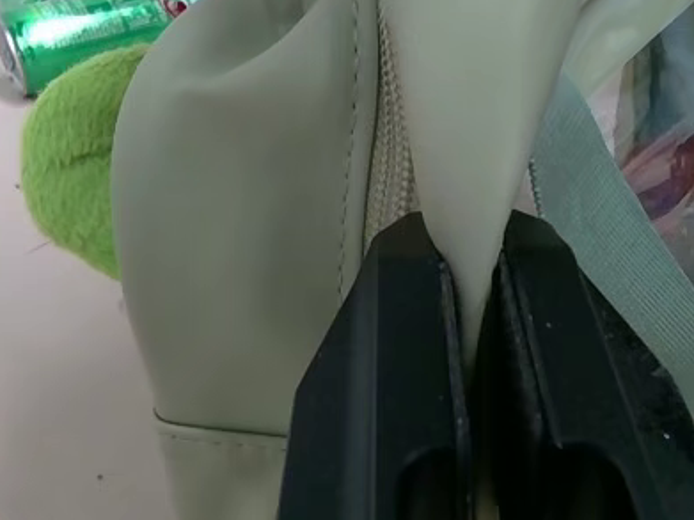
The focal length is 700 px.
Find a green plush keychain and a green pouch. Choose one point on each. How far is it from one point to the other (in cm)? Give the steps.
Green plush keychain: pixel (66, 135), depth ≈ 12.7 cm
Green pouch: pixel (334, 73), depth ≈ 10.1 cm
Gap across the image ≈ 5.2 cm
Depth gap = 12.7 - 10.1 = 2.6 cm
Distance = √(gap across the image² + depth gap²) = √(5.2² + 2.6²) = 5.8 cm
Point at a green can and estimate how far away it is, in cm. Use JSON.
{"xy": [47, 38], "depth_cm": 41.6}
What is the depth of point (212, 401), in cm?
11.9
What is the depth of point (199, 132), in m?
0.105
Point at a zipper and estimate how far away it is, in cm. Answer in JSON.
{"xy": [389, 201], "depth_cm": 10.0}
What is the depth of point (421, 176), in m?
0.085
